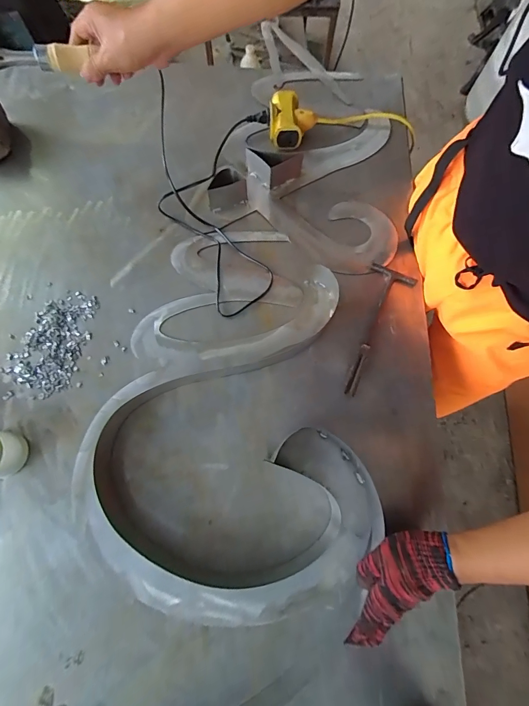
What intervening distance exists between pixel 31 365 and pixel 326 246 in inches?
19.82

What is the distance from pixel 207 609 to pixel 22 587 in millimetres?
246

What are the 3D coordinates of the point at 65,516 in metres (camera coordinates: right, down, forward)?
(-0.273, 0.224, 0.466)

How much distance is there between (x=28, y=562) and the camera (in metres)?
0.452

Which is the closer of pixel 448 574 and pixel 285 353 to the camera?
pixel 448 574

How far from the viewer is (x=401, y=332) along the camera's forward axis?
1.750 feet

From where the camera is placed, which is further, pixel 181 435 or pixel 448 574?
pixel 181 435

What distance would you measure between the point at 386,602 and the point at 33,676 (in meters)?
0.440

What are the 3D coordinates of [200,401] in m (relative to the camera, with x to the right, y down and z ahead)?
(-0.095, 0.072, 0.507)

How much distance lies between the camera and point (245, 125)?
620mm

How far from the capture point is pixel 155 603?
1.422 feet

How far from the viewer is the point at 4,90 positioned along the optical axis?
629mm

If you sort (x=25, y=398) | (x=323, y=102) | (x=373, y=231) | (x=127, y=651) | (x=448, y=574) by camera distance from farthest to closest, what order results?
(x=323, y=102), (x=373, y=231), (x=25, y=398), (x=127, y=651), (x=448, y=574)

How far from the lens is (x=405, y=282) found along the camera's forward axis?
0.562 m

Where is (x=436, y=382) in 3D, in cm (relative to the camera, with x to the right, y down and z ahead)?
(31.8, 5.5, 62.5)

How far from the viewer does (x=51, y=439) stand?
495 mm

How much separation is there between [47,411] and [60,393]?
0.032m

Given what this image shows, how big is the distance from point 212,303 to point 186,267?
0.255ft

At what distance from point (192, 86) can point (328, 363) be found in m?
0.610

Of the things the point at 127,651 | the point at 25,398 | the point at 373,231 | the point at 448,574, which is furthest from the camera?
the point at 373,231

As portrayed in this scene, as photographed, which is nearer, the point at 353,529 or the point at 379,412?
the point at 353,529

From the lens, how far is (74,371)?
0.512 m

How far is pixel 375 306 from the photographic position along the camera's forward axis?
1.792 feet
